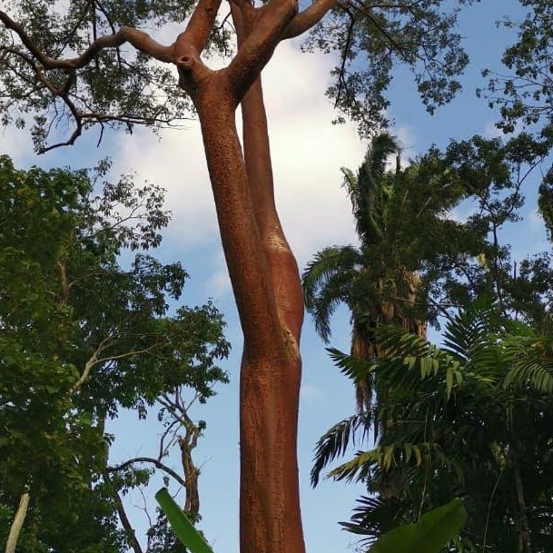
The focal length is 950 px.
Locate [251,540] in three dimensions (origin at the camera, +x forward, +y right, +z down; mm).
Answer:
(5272, -131, 1435)

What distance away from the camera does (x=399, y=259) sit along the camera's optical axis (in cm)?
1786

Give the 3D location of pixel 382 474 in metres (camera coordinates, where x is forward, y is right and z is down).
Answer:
(7.27, 0.81, 1.50)

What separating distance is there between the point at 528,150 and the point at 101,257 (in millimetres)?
8262

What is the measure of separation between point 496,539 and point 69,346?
890 cm

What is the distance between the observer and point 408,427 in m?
7.20

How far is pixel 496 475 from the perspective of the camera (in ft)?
22.9

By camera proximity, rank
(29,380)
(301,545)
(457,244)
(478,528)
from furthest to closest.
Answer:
1. (457,244)
2. (29,380)
3. (478,528)
4. (301,545)

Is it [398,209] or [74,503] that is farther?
[398,209]

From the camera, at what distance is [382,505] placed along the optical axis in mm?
7140

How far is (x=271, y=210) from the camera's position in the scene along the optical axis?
6752mm

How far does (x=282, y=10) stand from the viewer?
263 inches

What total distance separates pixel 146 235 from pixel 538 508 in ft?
42.6

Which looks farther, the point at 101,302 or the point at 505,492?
the point at 101,302

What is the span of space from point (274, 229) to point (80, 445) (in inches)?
254

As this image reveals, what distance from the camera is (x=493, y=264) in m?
17.0

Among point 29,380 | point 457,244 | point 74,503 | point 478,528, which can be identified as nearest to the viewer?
point 478,528

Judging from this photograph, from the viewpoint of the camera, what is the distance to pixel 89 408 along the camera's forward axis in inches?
736

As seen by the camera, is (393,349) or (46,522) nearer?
(393,349)

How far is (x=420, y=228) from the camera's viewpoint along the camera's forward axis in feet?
58.4

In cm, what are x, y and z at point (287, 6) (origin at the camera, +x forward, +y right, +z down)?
(669, 8, -192)

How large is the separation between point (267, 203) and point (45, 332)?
7248 millimetres

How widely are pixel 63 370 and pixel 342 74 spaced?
17.3 feet
